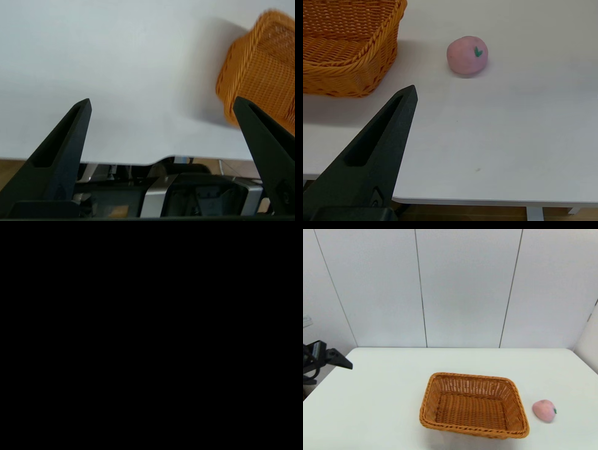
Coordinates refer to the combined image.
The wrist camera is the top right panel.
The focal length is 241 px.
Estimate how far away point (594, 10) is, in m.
0.538
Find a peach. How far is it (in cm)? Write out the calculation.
Position in the image: (467, 55)
Opposite edges: (446, 56), (488, 56)
Size in pixels = 488 − 446 = 42 px
Real size ≈ 6.2 cm
Distance from the camera = focal length × real size ÷ size in pixels = 241 × 6.2 ÷ 42 = 35.6 cm
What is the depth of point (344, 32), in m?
0.414
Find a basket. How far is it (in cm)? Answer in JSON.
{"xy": [323, 41], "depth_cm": 41.2}
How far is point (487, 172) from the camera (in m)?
0.258
